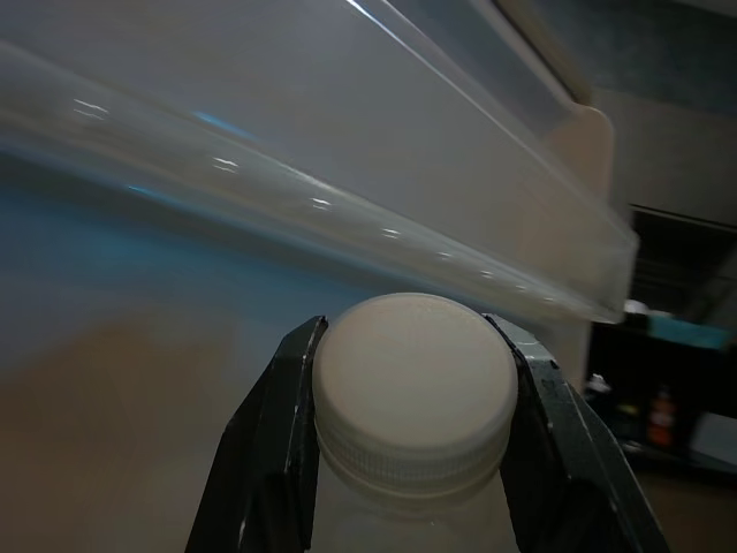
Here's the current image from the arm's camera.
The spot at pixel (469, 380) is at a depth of 7.6 centimetres.
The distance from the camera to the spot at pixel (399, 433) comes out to 7.1 centimetres.
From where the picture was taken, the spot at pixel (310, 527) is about 7.6 centimetres away.
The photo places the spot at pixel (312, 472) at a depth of 7.6 centimetres.
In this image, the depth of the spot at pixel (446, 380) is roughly 7.6 centimetres.
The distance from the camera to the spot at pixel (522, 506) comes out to 7.6 centimetres.
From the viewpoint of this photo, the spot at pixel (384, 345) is 8.1 centimetres away.
